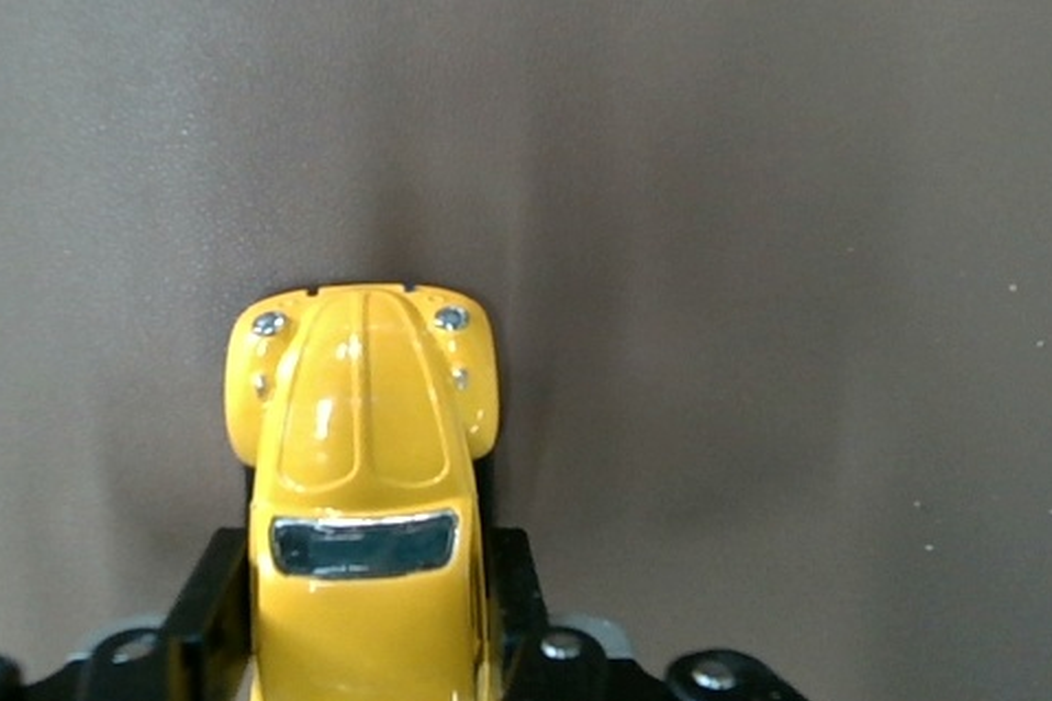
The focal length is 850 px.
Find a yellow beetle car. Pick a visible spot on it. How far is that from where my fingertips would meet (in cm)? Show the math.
Where the fingertips would meet: pixel (368, 573), depth ≈ 16.4 cm
Yellow beetle car: pixel (359, 385), depth ≈ 13.8 cm
Ahead = object depth − fingertip depth = 13.8 − 16.4 = -2.6 cm
Right of the fingertips ≈ 0.0 cm
Down from the fingertips ≈ -4.1 cm
Straight-line distance = √(ahead² + right² + down²) = √((-2.6)² + 0.0² + (-4.1)²) = 4.9 cm
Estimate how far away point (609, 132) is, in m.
0.162
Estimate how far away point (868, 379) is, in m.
0.170
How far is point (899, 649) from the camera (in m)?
0.176
